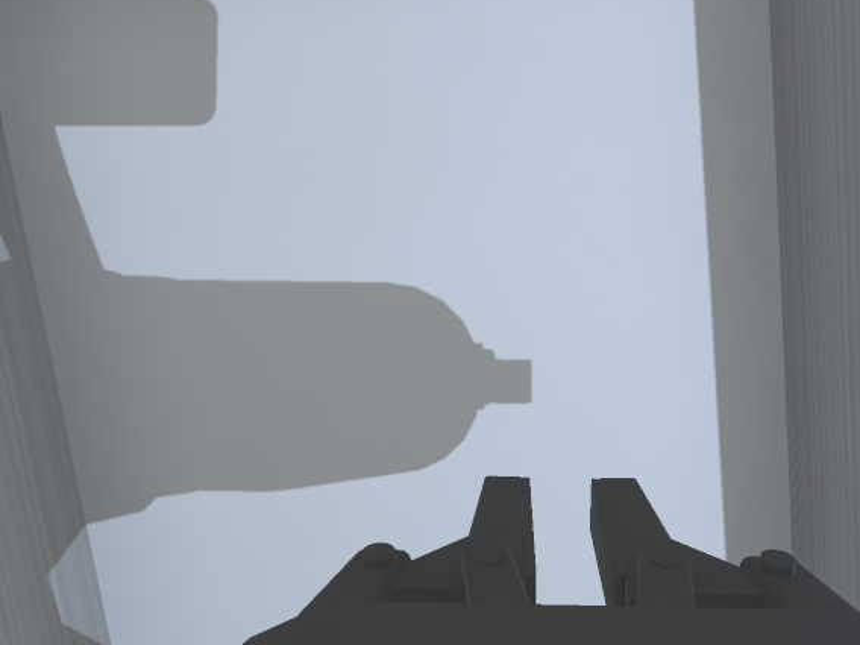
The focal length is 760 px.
I'm aiming for the bin at pixel 442,252: left or right from here?
Left.
What left-right and up-down translation of the end effector aligns it with pixel 428,251, leaving depth alone, in centimeters?
Left: 3.1 centimeters, then up: 3.2 centimeters.
Tell me which is closer to the gripper: pixel 285,37 or pixel 792,314.
Pixel 792,314.
